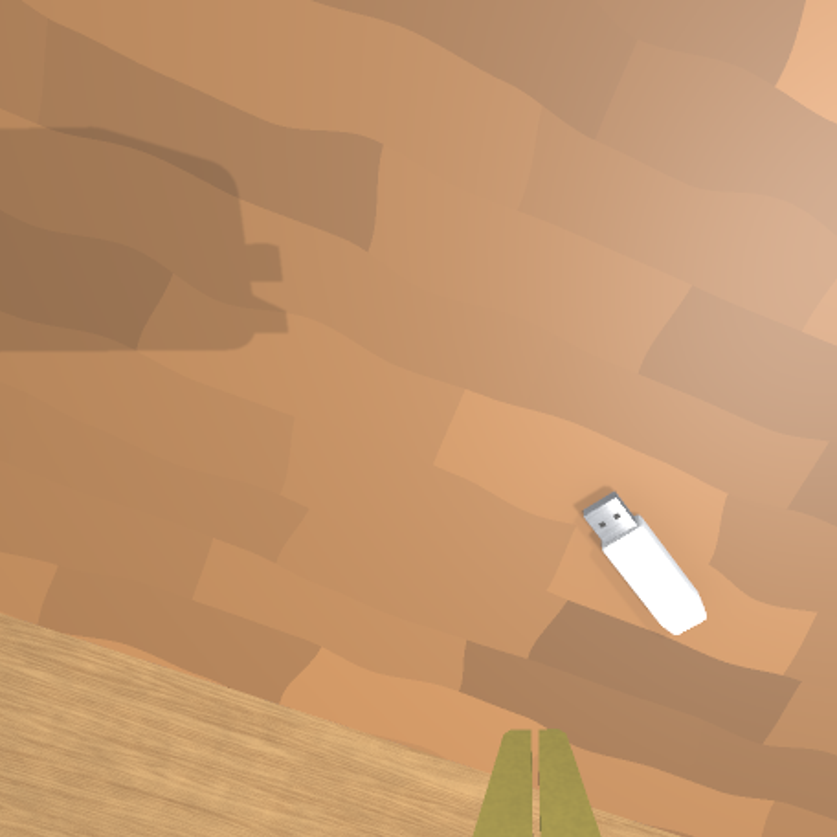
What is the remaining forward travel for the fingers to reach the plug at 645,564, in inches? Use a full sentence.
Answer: The remaining forward travel before the fingers are even with the plug at 645,564 is 5.5 inches.
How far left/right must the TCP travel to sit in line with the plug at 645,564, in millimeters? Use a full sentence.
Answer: The side offset from the fingertips to the plug at 645,564 works out to 36 millimeters right.
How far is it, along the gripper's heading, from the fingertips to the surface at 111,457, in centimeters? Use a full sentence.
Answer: The along-axis distance from the fingertips to the surface at 111,457 works out to 15.3 centimeters.
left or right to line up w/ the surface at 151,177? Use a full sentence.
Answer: In the photo, the surface at 151,177 is found to the left of the gripper.
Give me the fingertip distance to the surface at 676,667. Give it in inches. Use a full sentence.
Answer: Measured from the fingertips, the surface at 676,667 is 7.4 inches away.
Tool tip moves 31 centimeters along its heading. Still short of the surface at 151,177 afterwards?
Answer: no
